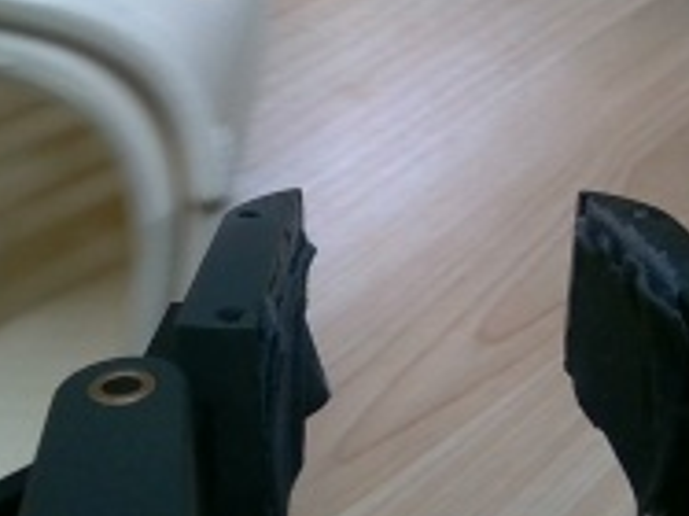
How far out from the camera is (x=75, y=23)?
0.135m

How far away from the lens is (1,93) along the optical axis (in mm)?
203

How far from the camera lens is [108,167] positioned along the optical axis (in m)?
0.203

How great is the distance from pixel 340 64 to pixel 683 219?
114mm

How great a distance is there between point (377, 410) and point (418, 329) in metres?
0.024

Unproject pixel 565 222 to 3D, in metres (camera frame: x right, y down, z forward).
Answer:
(0.064, -0.010, 0.230)

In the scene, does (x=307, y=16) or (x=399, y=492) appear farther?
(x=307, y=16)

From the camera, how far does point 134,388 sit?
0.246ft

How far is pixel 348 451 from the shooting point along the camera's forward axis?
19.1 cm

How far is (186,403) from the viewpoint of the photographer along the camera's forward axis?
7.2 cm

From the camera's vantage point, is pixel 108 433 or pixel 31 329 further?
pixel 31 329

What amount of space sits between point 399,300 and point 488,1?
10.8 centimetres

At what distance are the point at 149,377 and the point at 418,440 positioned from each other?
0.430 feet

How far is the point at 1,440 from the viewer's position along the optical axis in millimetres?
174

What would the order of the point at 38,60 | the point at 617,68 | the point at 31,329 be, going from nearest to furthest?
the point at 38,60
the point at 31,329
the point at 617,68

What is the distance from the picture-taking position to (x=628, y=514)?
7.95 inches

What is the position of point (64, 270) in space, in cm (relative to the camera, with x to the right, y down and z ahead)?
(-6.6, 0.3, 19.0)

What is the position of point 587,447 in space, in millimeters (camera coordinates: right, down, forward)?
(63, 49, 206)

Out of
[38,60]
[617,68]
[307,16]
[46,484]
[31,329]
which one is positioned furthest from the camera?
[617,68]

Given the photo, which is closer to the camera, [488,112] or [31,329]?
[31,329]

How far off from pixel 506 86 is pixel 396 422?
11.0 cm

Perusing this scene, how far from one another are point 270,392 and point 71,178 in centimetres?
13.6

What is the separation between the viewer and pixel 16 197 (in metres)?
0.194
